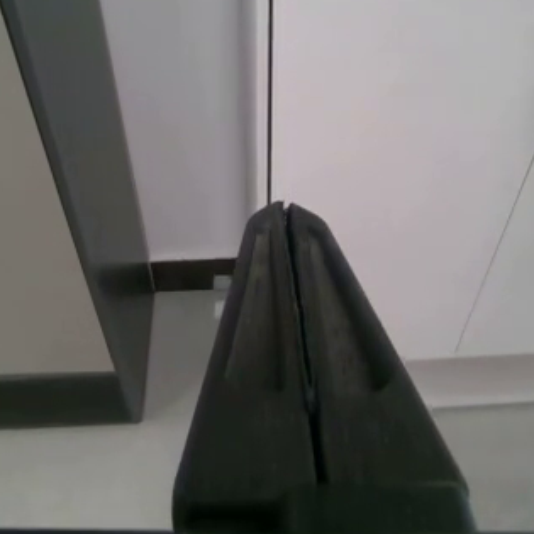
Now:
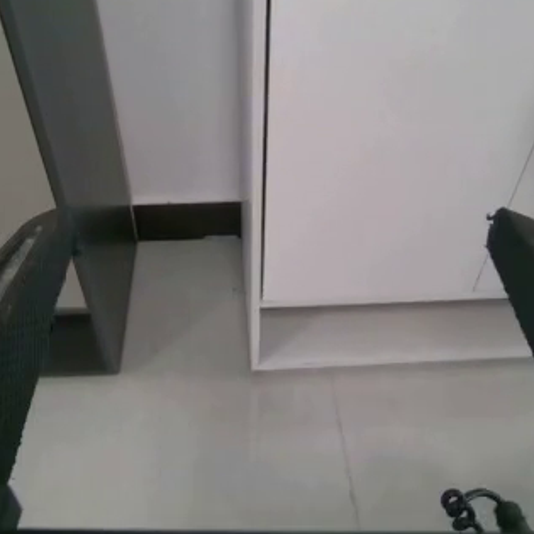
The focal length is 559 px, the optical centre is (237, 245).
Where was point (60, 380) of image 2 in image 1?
[90, 428]
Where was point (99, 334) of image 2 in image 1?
[122, 384]
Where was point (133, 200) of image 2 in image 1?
[150, 257]
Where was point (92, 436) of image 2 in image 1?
[120, 480]
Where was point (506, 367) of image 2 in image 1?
[484, 412]
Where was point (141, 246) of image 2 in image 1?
[158, 296]
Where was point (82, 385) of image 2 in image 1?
[109, 432]
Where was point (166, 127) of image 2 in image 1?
[181, 195]
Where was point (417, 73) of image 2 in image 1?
[399, 192]
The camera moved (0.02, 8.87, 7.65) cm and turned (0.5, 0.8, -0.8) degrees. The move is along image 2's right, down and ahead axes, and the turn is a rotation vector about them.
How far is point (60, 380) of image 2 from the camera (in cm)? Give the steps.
In image 1: (90, 428)
Lens distortion: small
Corrected for the turn = (90, 428) rotated by (-0.5, -0.8, 0.8) degrees = (79, 432)
Disparity in y = 432 - 380 = 52 px
Pixels from centre = 432 - 245 = 187 px
Depth = (focal length · move down - pixels from centre · move ahead) / disparity = (559 · 8.87 - 187 · 7.65) / 52 = (4958.33 - 1430.55) / 52 = 3527.78 / 52 = 67.8 cm
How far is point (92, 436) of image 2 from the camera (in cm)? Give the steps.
In image 1: (120, 480)
Lens distortion: small
Corrected for the turn = (120, 480) rotated by (-0.5, -0.8, 0.8) degrees = (108, 485)
Disparity in y = 485 - 436 = 49 px
Pixels from centre = 485 - 245 = 240 px
Depth = (focal length · move down - pixels from centre · move ahead) / disparity = (559 · 8.87 - 240 · 7.65) / 49 = (4958.33 - 1836) / 49 = 3122.33 / 49 = 63.7 cm
